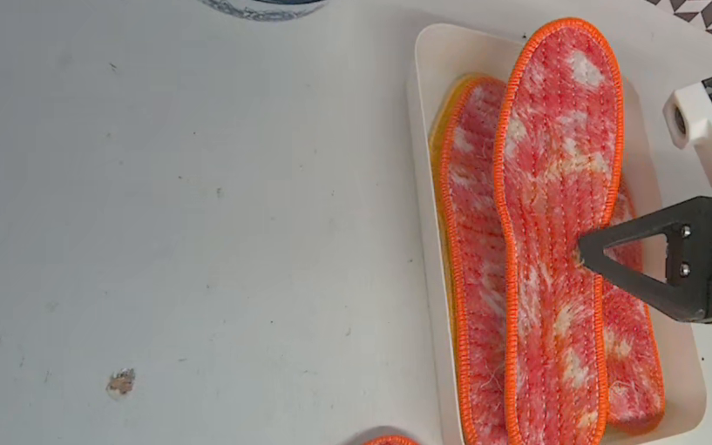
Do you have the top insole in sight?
yes
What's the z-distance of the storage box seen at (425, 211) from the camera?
around 38.9 centimetres
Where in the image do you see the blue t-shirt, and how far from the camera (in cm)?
no blue t-shirt in view
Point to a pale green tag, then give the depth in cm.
not in this picture
